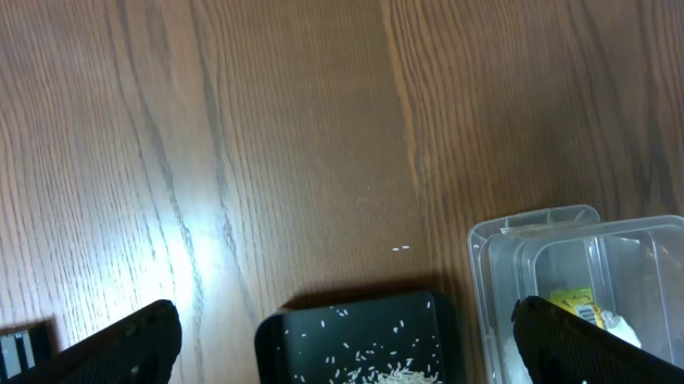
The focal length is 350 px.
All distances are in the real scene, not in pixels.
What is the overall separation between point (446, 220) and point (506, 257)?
69 millimetres

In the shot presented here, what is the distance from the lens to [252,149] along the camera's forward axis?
361mm

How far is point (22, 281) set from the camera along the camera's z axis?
1.152 feet

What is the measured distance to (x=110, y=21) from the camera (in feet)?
1.17

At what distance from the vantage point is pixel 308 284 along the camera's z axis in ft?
1.19

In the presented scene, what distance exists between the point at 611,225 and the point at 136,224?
0.46 metres

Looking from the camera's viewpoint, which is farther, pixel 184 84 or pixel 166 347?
pixel 184 84

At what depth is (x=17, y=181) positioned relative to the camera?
0.35 metres

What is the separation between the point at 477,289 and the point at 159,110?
14.81 inches

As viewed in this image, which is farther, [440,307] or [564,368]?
[440,307]

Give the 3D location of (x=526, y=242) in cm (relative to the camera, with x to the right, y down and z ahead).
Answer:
(17.2, 4.7, 32.7)

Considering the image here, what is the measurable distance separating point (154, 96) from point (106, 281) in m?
0.19

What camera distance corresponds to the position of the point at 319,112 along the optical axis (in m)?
0.36

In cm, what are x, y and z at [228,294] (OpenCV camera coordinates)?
(-11.6, 10.4, 35.8)

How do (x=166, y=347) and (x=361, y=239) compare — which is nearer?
(x=166, y=347)

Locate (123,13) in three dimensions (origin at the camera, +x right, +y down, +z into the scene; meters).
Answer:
(-0.223, -0.182, 0.358)

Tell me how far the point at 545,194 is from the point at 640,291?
0.467 ft

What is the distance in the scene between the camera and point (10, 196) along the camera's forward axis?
35.2cm

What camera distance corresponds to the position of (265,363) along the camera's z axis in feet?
1.15

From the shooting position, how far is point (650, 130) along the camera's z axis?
1.235 feet

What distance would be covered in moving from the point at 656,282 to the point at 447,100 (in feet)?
0.98
